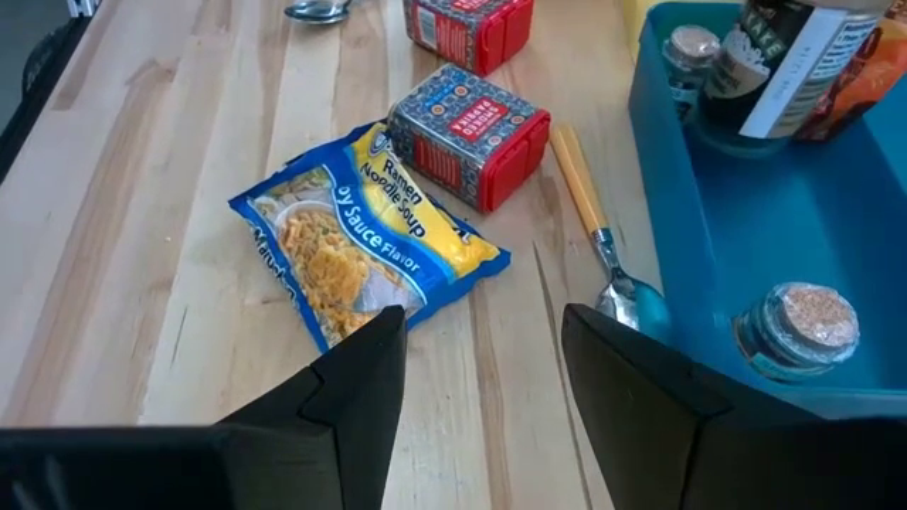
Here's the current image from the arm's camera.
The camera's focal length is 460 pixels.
Horizontal alignment with the blue bin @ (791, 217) requires moving which way, left or right? Answer: Right.
Tell me which is closer to the gripper: the packet @ (366, 250) or the paprika tin @ (468, 129). Answer: The packet.
The blue bin: still ahead of the fingertips after they advance 400 mm in the direction they face? (yes/no) Answer: No.
